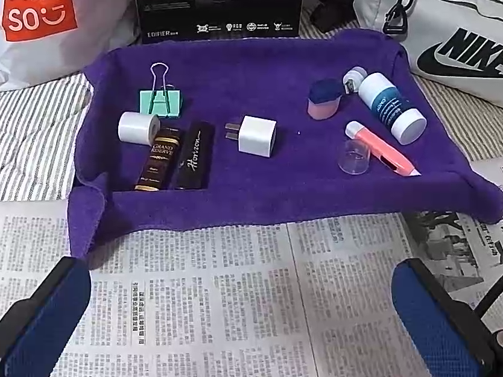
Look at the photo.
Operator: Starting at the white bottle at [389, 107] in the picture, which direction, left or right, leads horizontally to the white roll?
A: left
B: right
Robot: A
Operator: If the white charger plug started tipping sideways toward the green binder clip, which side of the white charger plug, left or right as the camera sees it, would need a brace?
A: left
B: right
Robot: A
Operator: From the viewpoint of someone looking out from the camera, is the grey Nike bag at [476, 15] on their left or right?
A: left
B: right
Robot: B
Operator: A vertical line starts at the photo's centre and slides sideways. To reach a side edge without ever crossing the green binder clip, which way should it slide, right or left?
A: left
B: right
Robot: B
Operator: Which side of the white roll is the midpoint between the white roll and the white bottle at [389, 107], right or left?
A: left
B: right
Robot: B
